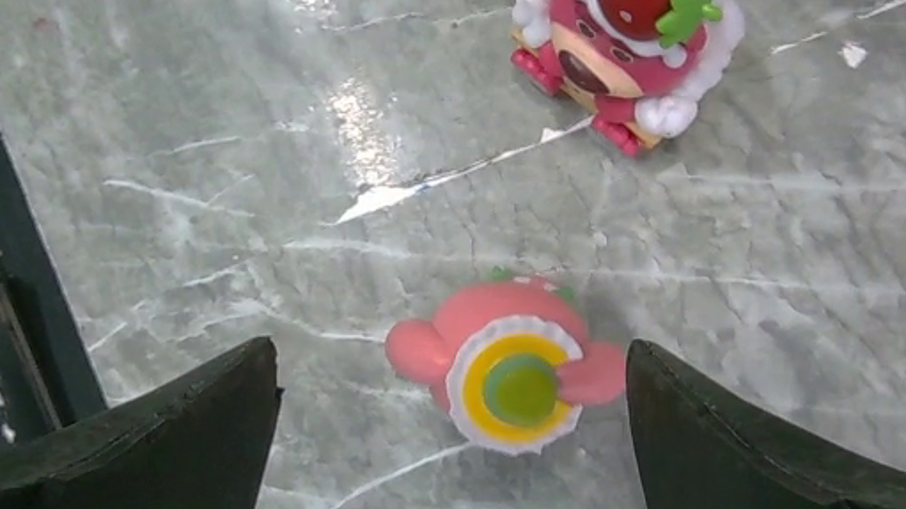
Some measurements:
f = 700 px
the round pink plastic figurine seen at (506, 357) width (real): 4.3 cm.
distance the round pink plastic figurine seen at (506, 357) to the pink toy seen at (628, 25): 7.3 cm.
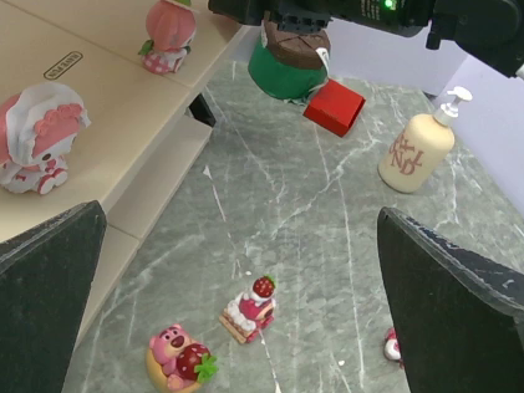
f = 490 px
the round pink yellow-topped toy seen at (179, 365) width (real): 6.2 cm.
